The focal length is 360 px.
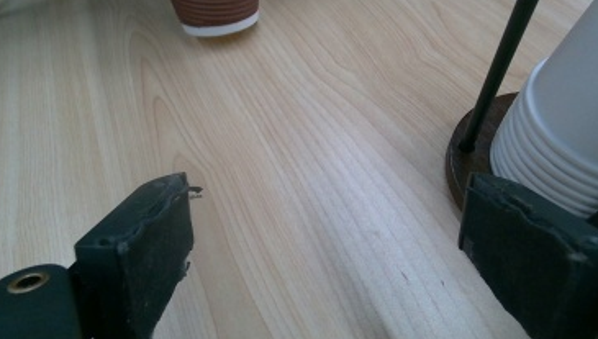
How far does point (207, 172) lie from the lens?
8.49 inches

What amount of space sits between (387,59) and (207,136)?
136 mm

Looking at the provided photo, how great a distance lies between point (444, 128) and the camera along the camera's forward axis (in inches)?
8.45

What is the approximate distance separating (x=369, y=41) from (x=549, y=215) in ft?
0.718

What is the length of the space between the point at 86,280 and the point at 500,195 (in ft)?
0.289

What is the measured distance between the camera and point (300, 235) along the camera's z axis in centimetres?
18.7

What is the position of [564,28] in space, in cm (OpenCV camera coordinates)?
(18.7, -10.0, 25.1)

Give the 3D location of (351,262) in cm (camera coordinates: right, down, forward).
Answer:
(2.6, 4.6, 17.6)

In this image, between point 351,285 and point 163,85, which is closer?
point 351,285

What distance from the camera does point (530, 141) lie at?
0.148 metres

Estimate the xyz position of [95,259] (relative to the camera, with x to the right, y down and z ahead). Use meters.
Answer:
(-0.035, 0.016, 0.061)

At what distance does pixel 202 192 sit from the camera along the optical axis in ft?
0.683

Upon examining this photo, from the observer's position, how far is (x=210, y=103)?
247 millimetres

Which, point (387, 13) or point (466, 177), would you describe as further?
point (387, 13)

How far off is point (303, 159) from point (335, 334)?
0.321 ft

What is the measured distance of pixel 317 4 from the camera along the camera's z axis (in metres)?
0.298

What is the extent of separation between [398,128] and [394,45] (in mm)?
79

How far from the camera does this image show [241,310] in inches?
6.66

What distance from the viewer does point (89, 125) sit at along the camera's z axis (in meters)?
0.249

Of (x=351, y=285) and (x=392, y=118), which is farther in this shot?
(x=392, y=118)

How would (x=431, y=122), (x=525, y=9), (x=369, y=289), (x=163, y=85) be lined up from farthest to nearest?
(x=163, y=85)
(x=431, y=122)
(x=369, y=289)
(x=525, y=9)

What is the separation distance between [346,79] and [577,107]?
5.62 inches

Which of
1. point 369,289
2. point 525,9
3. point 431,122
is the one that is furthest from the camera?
point 431,122
